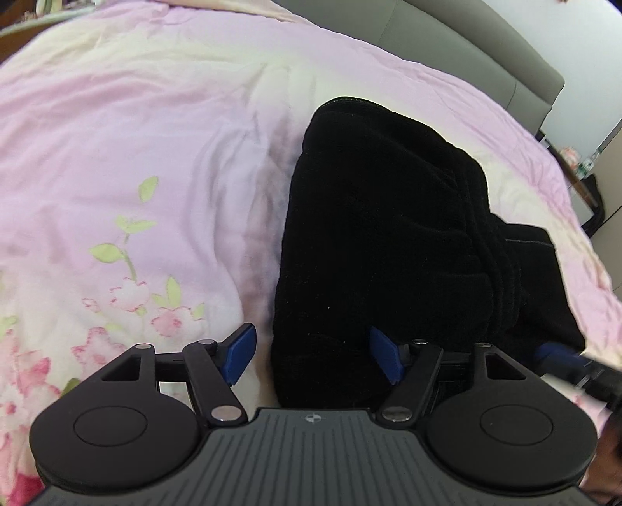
depth from camera for the pink floral duvet at (136, 129)
I need it in cm.
23cm

What distance is there between the pink floral duvet at (136, 129) and the grey padded headboard at (467, 51) (cm)?
128cm

Is the grey padded headboard at (467, 51) nearer to the point the photo was taken from than the point at (353, 51)? (yes/no)
no

